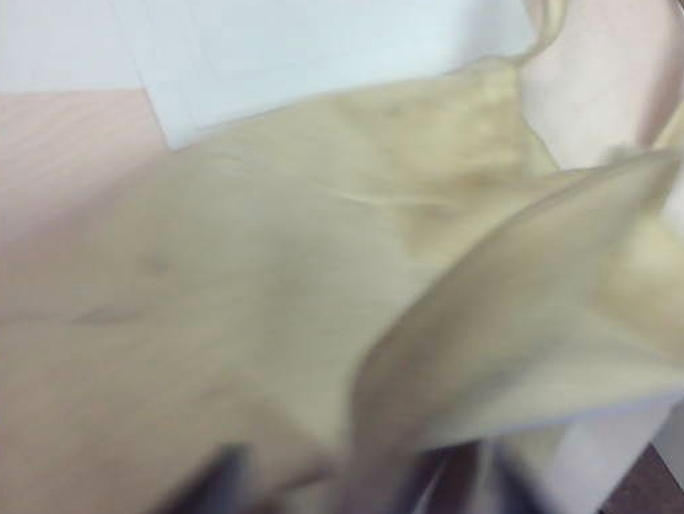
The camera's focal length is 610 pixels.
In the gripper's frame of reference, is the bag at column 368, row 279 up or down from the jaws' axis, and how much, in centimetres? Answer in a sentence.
The gripper should go 10.1 centimetres down.
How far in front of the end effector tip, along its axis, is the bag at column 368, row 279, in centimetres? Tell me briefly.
18.8 centimetres more.
